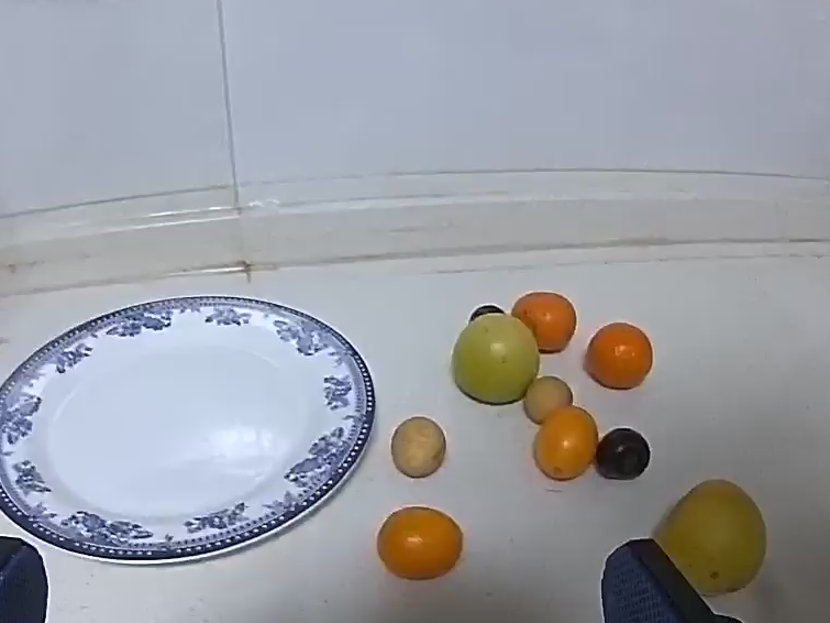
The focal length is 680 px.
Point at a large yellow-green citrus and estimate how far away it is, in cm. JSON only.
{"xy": [715, 535], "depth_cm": 23.7}
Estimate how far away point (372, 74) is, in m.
0.46
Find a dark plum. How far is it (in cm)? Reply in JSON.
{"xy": [621, 452], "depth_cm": 30.8}
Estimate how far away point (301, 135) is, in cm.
47.7
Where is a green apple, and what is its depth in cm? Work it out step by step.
Pixel: (495, 356)
Endpoints: (470, 399), (519, 320)
Apparent span = sqrt((519 - 470)^2 + (399 - 320)^2) = 93 px
Real span: about 5.1 cm
Distance = focal length * real span / apparent span = 680 * 5.1 / 93 = 37.3 cm
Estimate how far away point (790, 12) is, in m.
0.43
